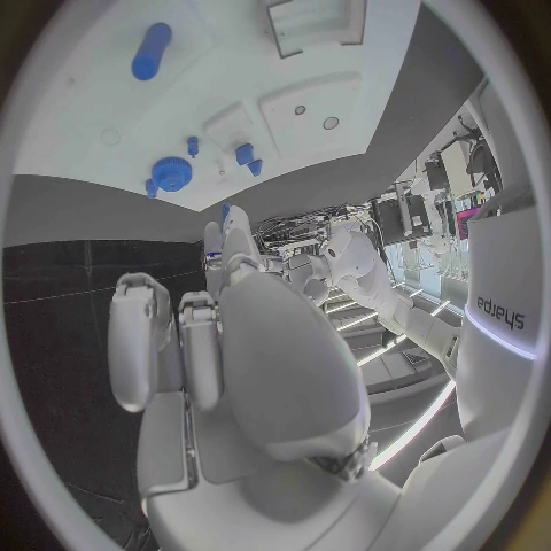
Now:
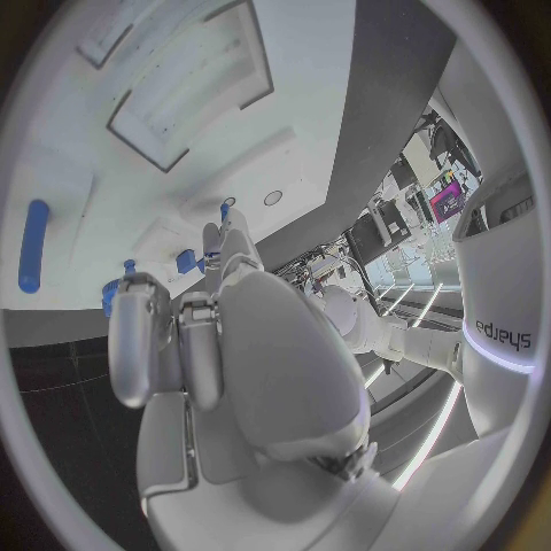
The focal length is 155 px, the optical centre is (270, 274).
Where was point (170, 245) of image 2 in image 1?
[239, 131]
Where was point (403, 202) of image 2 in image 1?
[431, 204]
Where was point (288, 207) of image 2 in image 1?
[337, 141]
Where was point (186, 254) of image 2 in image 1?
[247, 147]
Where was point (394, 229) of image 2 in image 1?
[417, 222]
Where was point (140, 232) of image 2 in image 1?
[221, 107]
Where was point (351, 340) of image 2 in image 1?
[365, 286]
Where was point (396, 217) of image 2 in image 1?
[421, 213]
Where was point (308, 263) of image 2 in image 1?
[331, 219]
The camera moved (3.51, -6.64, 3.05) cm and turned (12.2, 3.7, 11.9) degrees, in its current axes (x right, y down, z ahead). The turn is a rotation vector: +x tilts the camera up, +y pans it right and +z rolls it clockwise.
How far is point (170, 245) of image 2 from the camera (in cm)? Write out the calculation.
Same point in image 1: (239, 131)
Lens distortion: too large to triangulate
Estimated depth ≈ 14.8 cm
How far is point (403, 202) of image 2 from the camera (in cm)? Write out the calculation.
Same point in image 1: (431, 204)
Lens distortion: too large to triangulate
Estimated depth ≈ 216.5 cm
